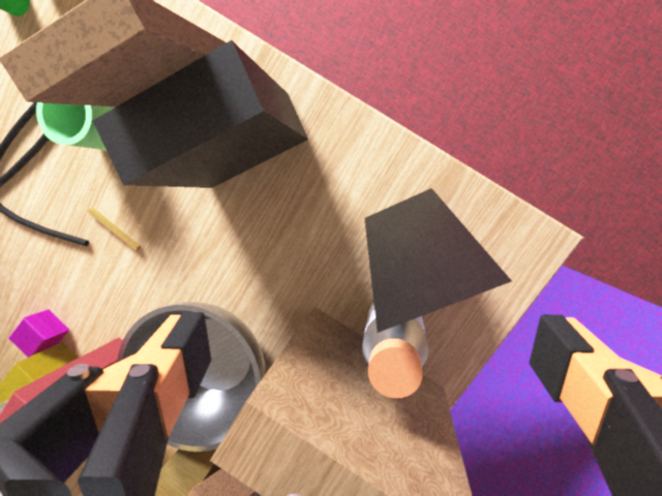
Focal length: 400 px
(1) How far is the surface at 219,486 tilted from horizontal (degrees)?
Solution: approximately 90°
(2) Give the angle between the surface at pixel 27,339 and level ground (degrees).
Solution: approximately 0°
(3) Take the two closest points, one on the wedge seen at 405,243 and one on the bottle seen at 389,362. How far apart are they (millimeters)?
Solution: approximately 20 millimeters
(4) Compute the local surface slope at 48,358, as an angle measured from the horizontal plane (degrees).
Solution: approximately 90°
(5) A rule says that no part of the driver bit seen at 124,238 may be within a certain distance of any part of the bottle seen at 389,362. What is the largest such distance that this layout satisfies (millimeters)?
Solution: approximately 214 millimeters
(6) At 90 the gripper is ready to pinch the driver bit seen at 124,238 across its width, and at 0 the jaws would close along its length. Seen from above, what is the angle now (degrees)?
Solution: approximately 37°
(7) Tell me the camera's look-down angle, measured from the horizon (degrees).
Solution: approximately 78°
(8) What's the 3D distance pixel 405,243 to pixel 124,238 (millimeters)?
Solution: approximately 259 millimeters
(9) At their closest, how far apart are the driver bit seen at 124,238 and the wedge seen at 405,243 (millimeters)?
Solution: approximately 204 millimeters
